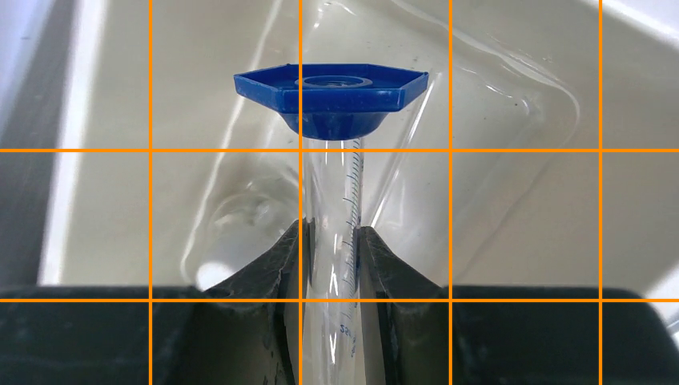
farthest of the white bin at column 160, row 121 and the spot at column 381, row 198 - The spot at column 381, row 198
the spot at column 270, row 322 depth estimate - 64mm
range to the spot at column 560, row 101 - 213mm
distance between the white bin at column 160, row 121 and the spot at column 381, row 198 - 157mm
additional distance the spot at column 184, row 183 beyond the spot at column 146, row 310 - 191mm
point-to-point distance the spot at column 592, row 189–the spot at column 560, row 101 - 59mm
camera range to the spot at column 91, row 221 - 168mm
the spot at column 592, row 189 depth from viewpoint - 216mm
